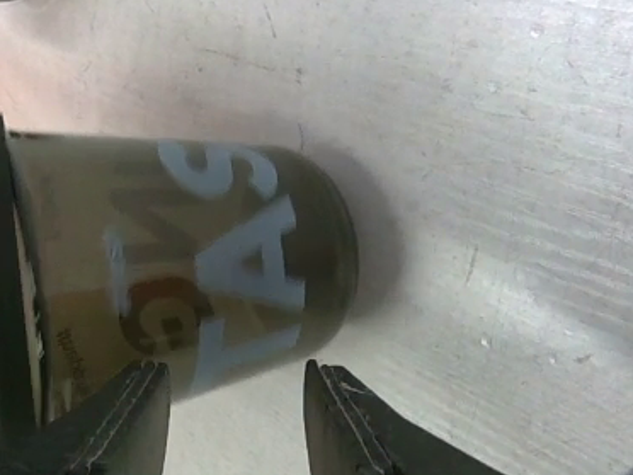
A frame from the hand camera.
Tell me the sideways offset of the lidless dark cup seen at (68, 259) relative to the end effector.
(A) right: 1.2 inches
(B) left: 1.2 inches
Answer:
B
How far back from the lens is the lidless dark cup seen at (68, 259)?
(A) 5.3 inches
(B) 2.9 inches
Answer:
A
